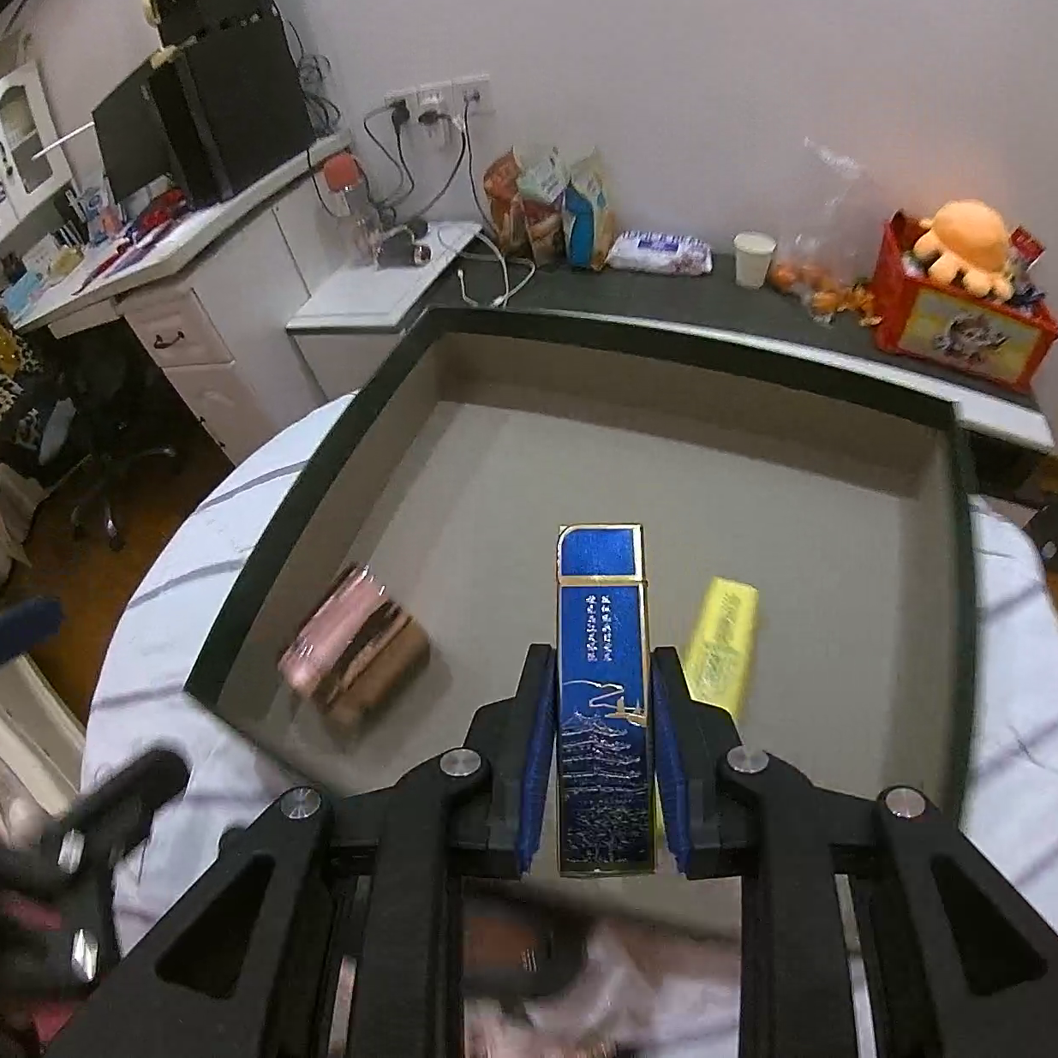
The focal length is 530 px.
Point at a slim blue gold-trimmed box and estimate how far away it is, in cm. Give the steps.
Position in the image: (605, 682)
Endpoints: (557, 701), (648, 699)
Size in pixels = sqrt((648 - 557)^2 + (701 - 699)^2) = 91 px
Actual size ≈ 1.8 cm
Distance = focal length * actual size / size in pixels = 530 * 1.8 / 91 = 10.5 cm
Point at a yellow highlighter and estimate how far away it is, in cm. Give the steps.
Position in the image: (725, 630)
Endpoints: (688, 640), (753, 653)
Size in pixels = sqrt((753 - 688)^2 + (653 - 640)^2) = 66 px
Actual size ≈ 2.6 cm
Distance = focal length * actual size / size in pixels = 530 * 2.6 / 66 = 20.9 cm
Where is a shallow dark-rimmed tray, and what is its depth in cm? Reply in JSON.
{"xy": [695, 459], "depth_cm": 26.6}
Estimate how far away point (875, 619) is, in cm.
21.4
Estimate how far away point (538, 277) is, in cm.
92.7
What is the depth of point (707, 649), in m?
0.199
